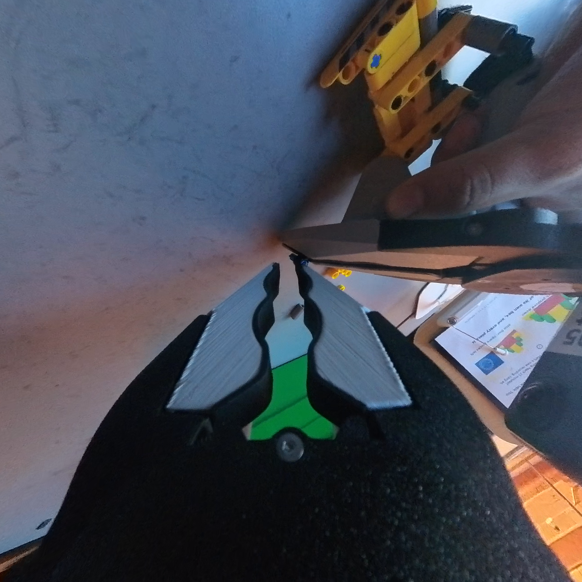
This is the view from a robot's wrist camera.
1. Estimate the true distance between the printed sheet near [503, 340] and the spot at [382, 279].
a: 31.3 centimetres
b: 22.3 centimetres
b: 22.3 centimetres
2. What's the spatial distance between the yellow-and-black brick assembly near [406, 78] and the spot at [230, 531]?
a: 32.3 centimetres
b: 22.3 centimetres
c: 15.3 centimetres
d: 46.9 centimetres
c: 15.3 centimetres
3. Which one is closer up, the yellow-and-black brick assembly near [406, 78] or the spot at [195, 309]?
a: the yellow-and-black brick assembly near [406, 78]
b: the spot at [195, 309]
a: the yellow-and-black brick assembly near [406, 78]
